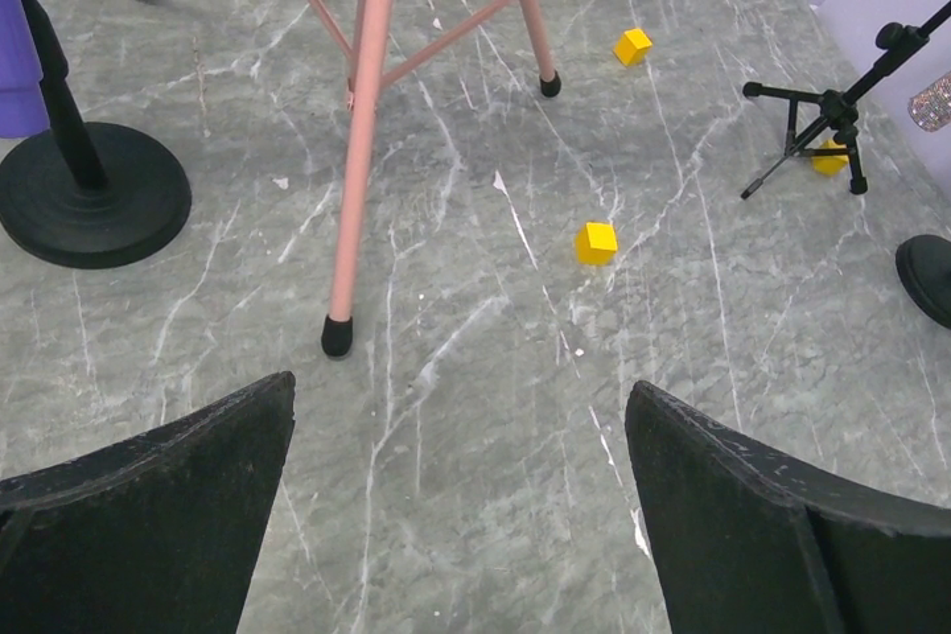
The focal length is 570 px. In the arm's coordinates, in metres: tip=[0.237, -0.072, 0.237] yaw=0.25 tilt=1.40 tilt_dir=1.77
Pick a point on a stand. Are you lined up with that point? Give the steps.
Stand: pixel (93, 190)
Where the gripper would land, going straight down: (359, 525)
Gap right in the picture: about -0.194 m
Gap up in the picture: about 0.187 m
Picture right, in the arm's axes = (cos(yaw), sin(yaw)) = (cos(0.25), sin(0.25)) = (0.969, 0.247)
Picture up, in the arm's axes = (-sin(yaw), cos(yaw)) = (-0.247, 0.969)
Move = gap right * picture right + gap up * picture up = -0.194 * (0.969, 0.247) + 0.187 * (-0.247, 0.969) = (-0.234, 0.133) m
New position = tip + move = (0.237, -0.072) + (-0.234, 0.133) = (0.003, 0.061) m
Length of the move = sqrt((-0.234)^2 + 0.133^2) = 0.269 m
Lined up (within 0.02 m)? 0.269 >= 0.02, so no
